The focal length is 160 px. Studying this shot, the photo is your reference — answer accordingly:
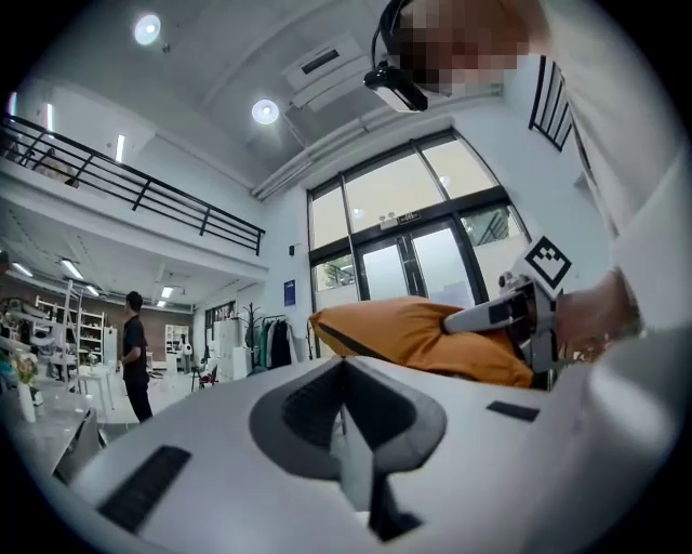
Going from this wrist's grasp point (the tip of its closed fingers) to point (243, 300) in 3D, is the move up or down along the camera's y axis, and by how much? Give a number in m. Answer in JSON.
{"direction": "down", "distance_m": 0.555}

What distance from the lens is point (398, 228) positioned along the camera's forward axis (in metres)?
2.459

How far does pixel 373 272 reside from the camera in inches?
100.67

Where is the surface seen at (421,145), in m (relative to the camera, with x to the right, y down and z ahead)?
(1.570, -2.739, 2.702)

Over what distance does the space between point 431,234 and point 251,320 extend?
10.246 ft

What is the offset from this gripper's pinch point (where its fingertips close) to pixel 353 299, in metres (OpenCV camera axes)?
(0.104, 0.330, 2.544)

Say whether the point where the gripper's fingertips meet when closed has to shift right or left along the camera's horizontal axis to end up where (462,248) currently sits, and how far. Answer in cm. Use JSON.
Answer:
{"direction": "right", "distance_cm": 162.1}

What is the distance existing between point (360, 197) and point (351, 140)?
1.332 metres

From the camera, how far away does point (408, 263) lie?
2.330 m

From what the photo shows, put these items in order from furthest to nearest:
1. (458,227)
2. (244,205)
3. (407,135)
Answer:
(244,205) > (407,135) > (458,227)

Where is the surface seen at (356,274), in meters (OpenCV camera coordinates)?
(0.161, -0.026, 2.606)

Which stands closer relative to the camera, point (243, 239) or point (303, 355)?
point (303, 355)

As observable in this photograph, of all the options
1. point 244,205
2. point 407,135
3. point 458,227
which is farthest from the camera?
point 244,205

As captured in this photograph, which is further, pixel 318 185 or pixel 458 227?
pixel 318 185

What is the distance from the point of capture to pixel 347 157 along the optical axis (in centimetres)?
308.7

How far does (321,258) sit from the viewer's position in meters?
3.076

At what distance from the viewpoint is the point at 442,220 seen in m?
2.213

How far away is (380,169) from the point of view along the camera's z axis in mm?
3036

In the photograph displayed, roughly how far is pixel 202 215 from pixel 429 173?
14.251 feet

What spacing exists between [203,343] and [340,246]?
6.611 metres

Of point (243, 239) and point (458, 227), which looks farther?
point (243, 239)

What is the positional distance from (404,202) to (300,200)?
2.309 meters

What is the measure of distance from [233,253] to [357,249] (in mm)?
2298

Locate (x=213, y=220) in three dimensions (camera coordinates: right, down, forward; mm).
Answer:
(-2680, -1129, 2668)

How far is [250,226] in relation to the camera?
3461 mm

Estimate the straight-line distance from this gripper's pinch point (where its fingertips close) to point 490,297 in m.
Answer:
2.497

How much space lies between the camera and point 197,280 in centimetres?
323.8
